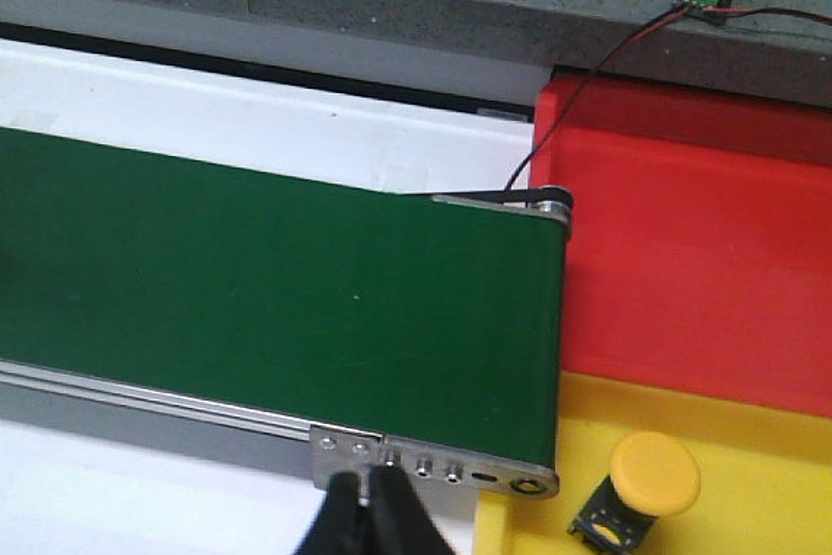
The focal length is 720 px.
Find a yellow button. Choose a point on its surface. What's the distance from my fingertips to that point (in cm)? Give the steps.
Where the fingertips would meet: pixel (379, 528), depth ≈ 11.7 cm
Yellow button: pixel (654, 472), depth ≈ 30.8 cm
Forward = object depth − fingertip depth = 30.8 − 11.7 = 19.1 cm
Right of the fingertips ≈ 12.2 cm
Down from the fingertips ≈ 2.8 cm
Total distance = √(forward² + right² + down²) = √(19.1² + 12.2² + 2.8²) = 22.8 cm
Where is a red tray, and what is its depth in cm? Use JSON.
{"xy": [701, 264], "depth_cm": 47.4}
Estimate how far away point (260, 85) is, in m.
0.561
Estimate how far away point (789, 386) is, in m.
0.423
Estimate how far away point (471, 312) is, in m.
0.362
